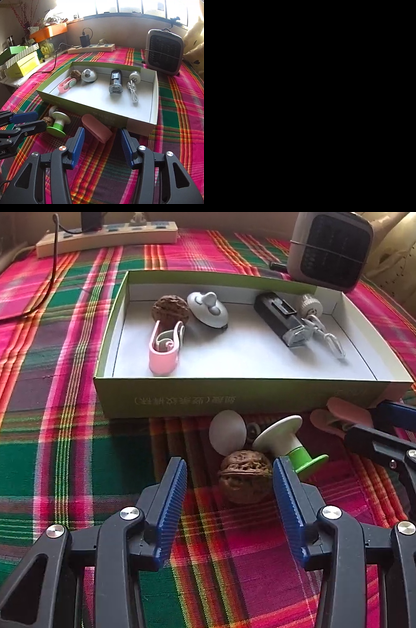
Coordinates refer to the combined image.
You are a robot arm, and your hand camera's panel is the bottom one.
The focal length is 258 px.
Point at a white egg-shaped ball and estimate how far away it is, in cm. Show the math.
Location: (227, 432)
Opposite edges: (209, 439), (245, 424)
Span in the image = sqrt((245 - 209)**2 + (439 - 424)**2) = 39 px
Real span ~ 2.1 cm
Distance from the camera = focal length * real span / span in the image = 258 * 2.1 / 39 = 13.9 cm
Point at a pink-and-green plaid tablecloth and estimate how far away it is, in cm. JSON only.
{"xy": [19, 449], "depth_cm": 12.2}
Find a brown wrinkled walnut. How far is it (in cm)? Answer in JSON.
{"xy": [245, 476], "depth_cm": 12.1}
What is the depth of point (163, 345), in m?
0.183
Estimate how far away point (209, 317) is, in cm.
21.0
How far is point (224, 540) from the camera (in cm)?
11.9
